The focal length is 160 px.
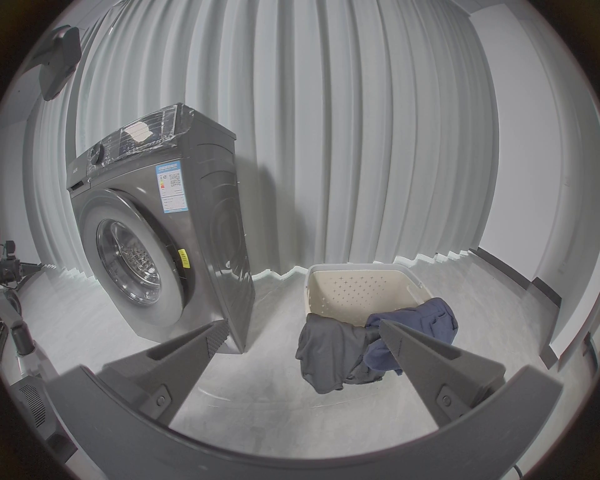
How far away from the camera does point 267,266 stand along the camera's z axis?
1096 millimetres

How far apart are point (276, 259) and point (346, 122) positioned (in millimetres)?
901

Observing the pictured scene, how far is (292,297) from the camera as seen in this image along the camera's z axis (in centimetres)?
91.1

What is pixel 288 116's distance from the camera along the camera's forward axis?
73.4 centimetres

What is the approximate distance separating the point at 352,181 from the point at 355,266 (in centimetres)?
52.4

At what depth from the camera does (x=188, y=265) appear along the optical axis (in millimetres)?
369

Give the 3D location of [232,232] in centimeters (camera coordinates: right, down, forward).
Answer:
(-25.5, -2.6, 58.5)

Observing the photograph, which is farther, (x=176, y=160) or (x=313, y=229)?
(x=313, y=229)

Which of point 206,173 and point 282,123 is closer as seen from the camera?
point 206,173

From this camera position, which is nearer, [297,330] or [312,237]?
[297,330]

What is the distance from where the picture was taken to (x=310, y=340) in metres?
0.326

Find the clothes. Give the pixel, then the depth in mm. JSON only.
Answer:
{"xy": [330, 350], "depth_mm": 323}

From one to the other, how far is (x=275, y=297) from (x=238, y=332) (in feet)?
1.235

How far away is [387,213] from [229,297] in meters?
1.053

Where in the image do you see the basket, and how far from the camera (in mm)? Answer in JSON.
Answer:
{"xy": [356, 291], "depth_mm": 611}

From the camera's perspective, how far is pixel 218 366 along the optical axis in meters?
0.512

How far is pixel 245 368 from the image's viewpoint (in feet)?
1.705

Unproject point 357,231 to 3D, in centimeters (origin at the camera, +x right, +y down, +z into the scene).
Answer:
(38.7, -5.5, 106.2)

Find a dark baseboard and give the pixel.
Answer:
(517, 275)

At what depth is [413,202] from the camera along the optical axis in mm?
1017
